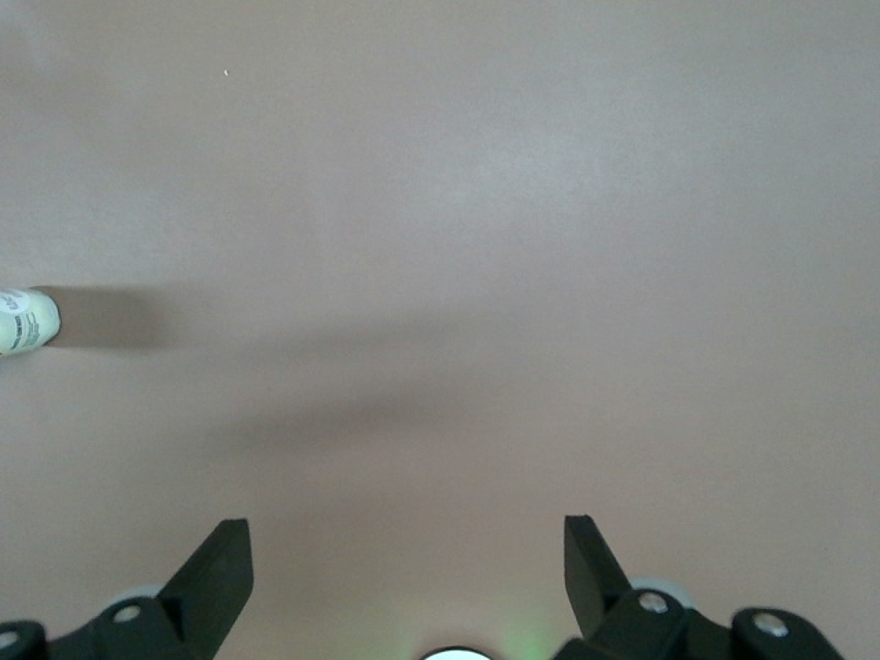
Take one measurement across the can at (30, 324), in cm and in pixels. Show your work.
Physical span ≈ 7.0 cm
Edge pixels: (30, 289), (30, 349)
Span in pixels = 349 − 289 = 60 px
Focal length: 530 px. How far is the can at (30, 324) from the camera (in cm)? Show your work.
Distance from the camera = focal length × physical span / span in pixels = 530 × 7.0 / 60 = 61.8 cm
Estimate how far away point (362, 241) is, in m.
0.621
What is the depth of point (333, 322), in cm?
63.9
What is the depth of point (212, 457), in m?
0.676
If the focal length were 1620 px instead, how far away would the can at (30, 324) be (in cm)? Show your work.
Distance from the camera = focal length × physical span / span in pixels = 1620 × 7.0 / 60 = 189.0 cm
